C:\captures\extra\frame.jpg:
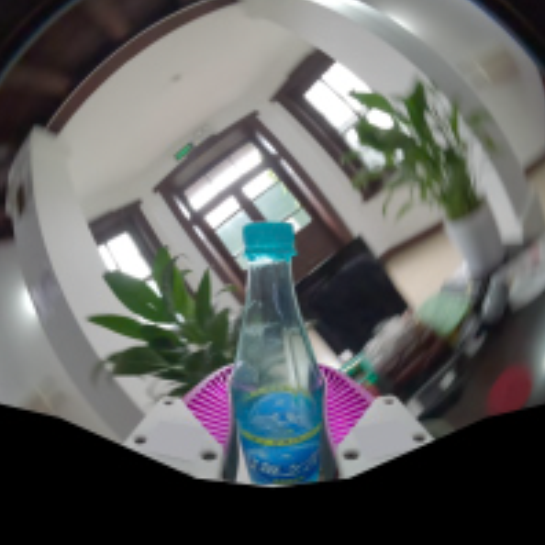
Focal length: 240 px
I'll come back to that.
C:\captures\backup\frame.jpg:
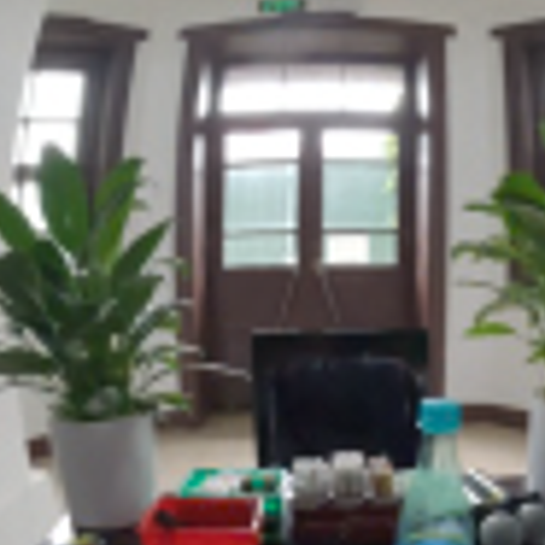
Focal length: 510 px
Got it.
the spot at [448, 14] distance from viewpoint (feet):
11.0
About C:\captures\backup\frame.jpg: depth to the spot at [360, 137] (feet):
12.6
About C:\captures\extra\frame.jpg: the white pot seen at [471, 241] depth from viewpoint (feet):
1.4
